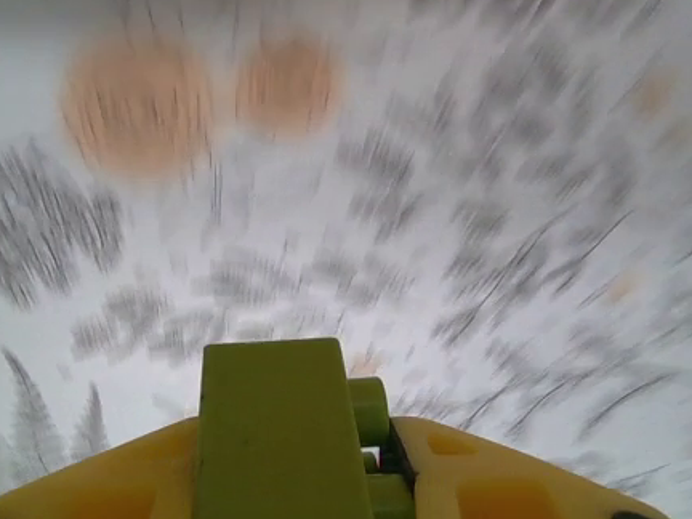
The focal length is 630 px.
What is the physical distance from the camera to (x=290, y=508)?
7.0 cm

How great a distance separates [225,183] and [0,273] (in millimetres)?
69

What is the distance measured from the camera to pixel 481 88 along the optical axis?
190mm

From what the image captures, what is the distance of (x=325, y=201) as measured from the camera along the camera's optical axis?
0.623 feet

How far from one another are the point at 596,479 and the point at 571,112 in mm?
149

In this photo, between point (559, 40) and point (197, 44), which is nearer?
point (197, 44)

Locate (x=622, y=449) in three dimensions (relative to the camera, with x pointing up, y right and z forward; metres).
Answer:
(-0.074, 0.108, 0.258)

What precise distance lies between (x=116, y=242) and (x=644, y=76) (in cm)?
17.3

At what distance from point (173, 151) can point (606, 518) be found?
0.466ft

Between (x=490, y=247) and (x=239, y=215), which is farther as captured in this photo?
(x=490, y=247)

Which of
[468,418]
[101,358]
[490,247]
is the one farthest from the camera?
[468,418]

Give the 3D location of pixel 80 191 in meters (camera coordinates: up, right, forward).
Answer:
(0.019, -0.075, 0.170)

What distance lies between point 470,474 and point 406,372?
0.146 meters

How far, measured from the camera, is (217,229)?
0.184 m

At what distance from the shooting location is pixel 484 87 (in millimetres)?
191

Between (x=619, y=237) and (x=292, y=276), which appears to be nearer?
(x=292, y=276)

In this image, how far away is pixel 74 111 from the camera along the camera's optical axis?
0.162 metres

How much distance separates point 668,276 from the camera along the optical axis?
234 mm

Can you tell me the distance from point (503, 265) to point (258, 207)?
0.086 m

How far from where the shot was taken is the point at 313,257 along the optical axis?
19.5 cm

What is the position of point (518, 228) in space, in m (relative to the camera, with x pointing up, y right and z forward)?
(0.011, 0.056, 0.211)

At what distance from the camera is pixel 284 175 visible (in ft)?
0.602

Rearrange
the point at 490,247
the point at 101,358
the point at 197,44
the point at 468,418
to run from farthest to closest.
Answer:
the point at 468,418, the point at 490,247, the point at 101,358, the point at 197,44
